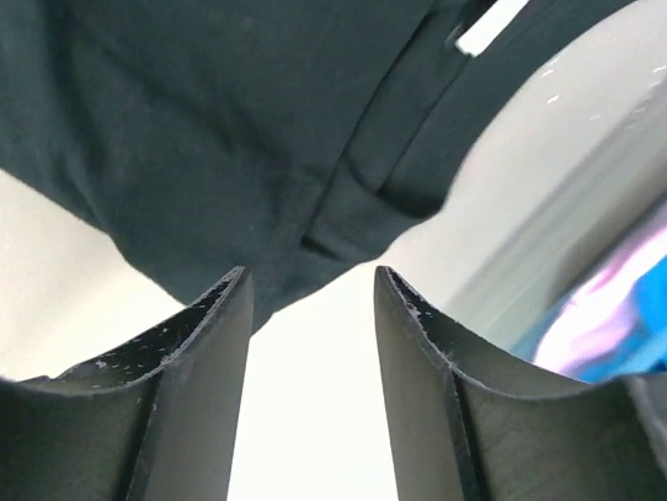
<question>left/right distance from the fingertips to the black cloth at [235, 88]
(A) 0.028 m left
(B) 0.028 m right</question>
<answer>A</answer>
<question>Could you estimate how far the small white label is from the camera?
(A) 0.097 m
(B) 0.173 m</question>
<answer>B</answer>
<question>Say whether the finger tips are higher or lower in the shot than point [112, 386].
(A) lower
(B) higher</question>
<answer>B</answer>
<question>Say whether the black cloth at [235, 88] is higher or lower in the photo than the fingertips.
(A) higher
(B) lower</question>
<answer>A</answer>
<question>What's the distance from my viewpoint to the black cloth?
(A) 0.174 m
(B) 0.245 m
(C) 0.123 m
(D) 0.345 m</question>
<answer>A</answer>
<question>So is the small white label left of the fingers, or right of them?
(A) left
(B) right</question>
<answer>B</answer>
